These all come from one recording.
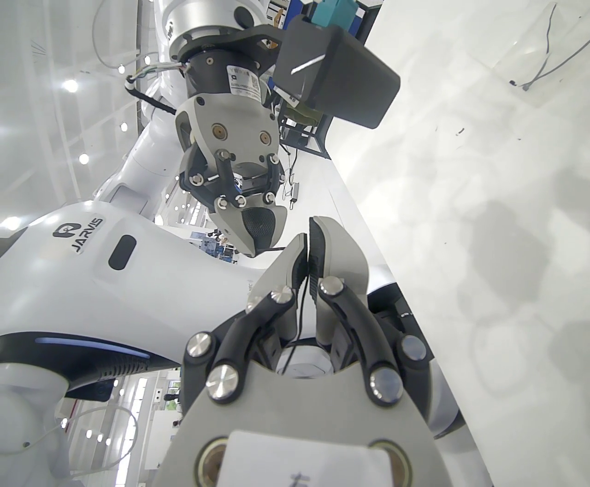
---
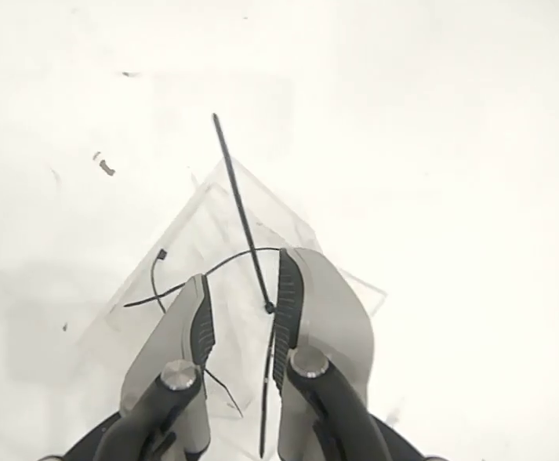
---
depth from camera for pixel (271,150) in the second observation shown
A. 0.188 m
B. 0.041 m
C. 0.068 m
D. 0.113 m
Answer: A
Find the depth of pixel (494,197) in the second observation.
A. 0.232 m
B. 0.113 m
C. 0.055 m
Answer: A
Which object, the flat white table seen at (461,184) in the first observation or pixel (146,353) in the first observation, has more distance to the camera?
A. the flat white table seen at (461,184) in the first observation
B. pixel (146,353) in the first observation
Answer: B
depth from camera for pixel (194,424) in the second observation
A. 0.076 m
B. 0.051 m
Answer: A
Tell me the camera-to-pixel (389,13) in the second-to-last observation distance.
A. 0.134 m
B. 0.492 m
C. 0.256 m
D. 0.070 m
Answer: B
